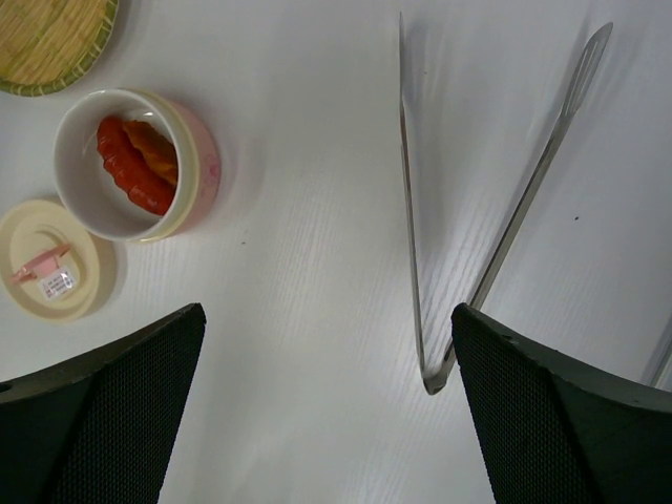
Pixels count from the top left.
**Question:** Robot self-check: advance 10 cm in gripper direction; still short of the woven round plate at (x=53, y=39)?
**Answer:** yes

**Question:** Is the woven round plate left or right of the gripper, and by how much (centimetres)?
**Answer:** 22.8 cm to the left

**Question:** Distance from the jaw tips to the round cream lid along the approach axis (centimetres)?
**Answer:** 17.7 cm

**Question:** Which direction, left or right, aligns the end effector with the round cream lid?
**Answer:** left

